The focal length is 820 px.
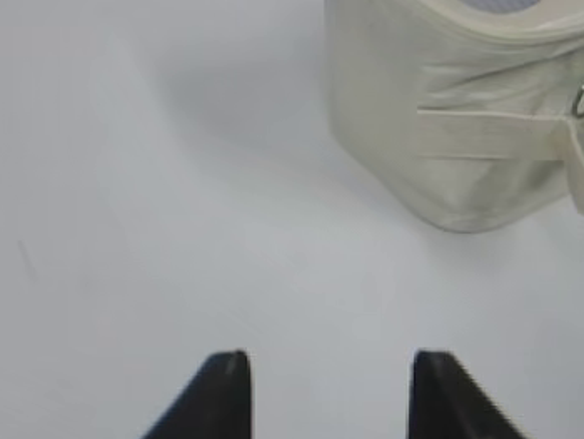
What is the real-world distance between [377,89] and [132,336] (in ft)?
0.60

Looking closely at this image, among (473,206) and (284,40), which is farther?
(284,40)

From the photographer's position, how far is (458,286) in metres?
0.44

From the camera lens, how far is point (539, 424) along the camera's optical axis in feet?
1.26

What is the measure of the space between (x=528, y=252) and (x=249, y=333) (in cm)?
15.9

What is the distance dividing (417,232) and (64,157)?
0.724ft

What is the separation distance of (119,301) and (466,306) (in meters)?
0.18

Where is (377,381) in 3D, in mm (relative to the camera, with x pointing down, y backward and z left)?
(78, -401, -42)

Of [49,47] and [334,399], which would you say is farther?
[49,47]

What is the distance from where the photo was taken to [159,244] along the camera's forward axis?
0.46 m

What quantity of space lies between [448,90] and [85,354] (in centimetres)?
22.1

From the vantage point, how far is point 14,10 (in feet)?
2.00

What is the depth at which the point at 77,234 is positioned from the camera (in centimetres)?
46.7

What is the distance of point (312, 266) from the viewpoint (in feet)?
1.47

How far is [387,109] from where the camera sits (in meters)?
0.44

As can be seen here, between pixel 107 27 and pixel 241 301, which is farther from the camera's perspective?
pixel 107 27

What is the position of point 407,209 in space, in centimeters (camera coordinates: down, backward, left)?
(-0.6, -47.4, -6.7)

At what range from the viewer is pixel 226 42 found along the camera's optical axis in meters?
0.58

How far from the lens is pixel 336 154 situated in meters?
0.51

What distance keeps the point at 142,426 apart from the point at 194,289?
0.261ft

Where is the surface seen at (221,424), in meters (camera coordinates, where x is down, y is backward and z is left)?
(0.023, -0.094, 0.008)
